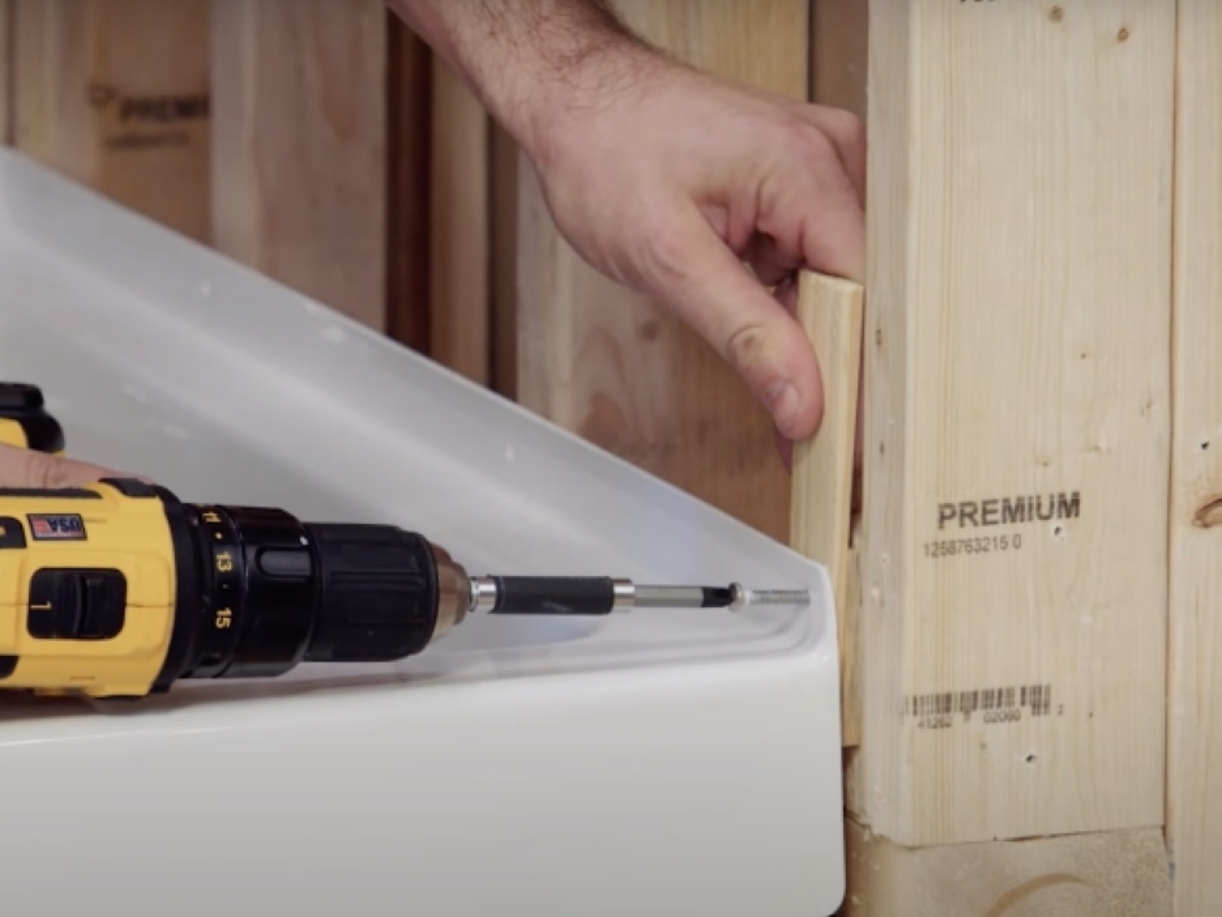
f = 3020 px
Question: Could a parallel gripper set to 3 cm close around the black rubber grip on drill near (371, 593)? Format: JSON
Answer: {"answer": false}

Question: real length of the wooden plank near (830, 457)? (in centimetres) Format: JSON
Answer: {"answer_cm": 16.5}

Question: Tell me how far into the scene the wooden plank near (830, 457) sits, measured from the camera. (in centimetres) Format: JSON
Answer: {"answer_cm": 106.5}

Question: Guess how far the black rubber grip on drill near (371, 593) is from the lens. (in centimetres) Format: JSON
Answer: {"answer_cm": 99.6}

